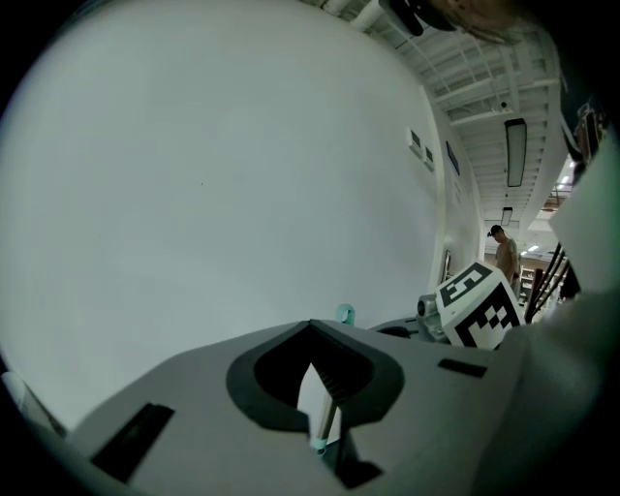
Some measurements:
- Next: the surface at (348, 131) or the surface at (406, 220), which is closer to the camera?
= surface at (348, 131)
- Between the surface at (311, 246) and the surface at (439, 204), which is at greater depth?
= surface at (439, 204)
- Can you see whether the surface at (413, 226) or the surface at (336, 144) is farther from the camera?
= surface at (413, 226)
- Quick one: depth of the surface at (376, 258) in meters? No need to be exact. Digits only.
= 0.33
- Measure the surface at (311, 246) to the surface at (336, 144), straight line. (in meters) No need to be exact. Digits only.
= 0.21
